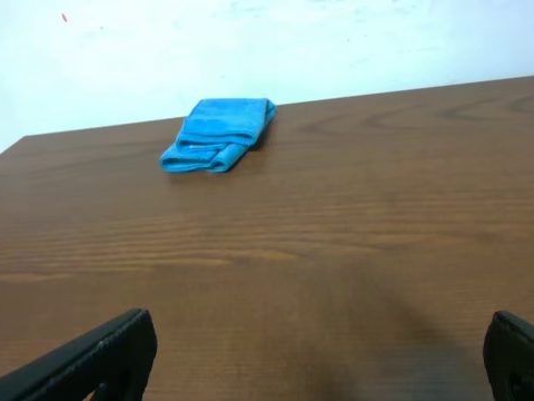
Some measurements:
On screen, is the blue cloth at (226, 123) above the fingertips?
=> yes
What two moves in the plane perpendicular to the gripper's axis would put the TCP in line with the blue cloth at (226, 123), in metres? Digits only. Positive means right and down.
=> (-0.123, 0.048)
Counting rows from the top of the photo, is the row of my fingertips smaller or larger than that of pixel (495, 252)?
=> larger
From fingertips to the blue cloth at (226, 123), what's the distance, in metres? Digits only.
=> 0.434
